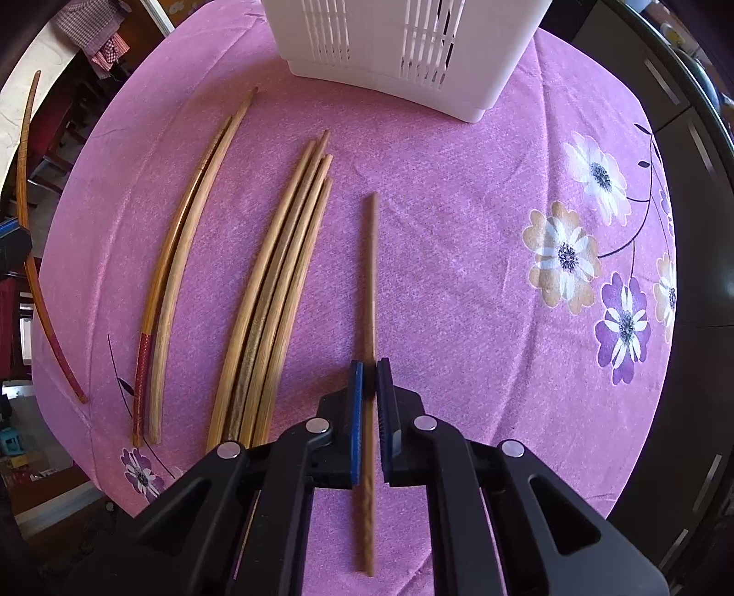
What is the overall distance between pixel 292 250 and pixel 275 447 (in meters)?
0.090

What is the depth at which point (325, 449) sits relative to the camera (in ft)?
0.241

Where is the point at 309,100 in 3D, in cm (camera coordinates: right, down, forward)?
(-3.4, -12.7, 14.2)

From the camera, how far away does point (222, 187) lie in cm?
13.8

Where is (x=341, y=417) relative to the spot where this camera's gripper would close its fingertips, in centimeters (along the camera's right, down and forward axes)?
(-0.8, 0.1, -4.3)

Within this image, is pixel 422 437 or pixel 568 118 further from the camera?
pixel 568 118

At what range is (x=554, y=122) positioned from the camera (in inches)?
5.43

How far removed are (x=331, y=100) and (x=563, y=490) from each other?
20.9 cm

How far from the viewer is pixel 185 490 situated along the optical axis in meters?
0.049

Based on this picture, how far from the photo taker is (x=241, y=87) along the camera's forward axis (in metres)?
0.144

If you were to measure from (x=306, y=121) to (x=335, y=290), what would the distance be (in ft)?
0.342

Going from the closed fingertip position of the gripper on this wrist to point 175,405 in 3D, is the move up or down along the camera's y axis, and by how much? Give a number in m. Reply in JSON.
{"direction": "down", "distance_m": 0.024}

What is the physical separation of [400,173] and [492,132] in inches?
2.76

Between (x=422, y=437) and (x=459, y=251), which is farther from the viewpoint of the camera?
(x=459, y=251)

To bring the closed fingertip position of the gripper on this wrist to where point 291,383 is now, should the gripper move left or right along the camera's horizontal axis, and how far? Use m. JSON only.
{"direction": "left", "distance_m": 0.036}

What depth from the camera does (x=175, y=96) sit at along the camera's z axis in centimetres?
14.7

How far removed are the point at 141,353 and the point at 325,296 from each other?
0.119m

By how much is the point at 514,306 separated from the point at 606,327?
7.6 centimetres

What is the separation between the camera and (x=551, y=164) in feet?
0.446

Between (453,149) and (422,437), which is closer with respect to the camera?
(422,437)

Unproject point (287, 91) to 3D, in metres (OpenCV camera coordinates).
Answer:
(-0.050, -0.139, 0.143)

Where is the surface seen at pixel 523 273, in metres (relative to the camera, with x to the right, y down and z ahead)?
(0.083, -0.015, 0.131)

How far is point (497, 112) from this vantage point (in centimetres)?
13.9

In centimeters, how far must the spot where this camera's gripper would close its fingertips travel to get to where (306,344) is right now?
3.3

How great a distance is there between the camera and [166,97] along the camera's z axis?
0.147 m
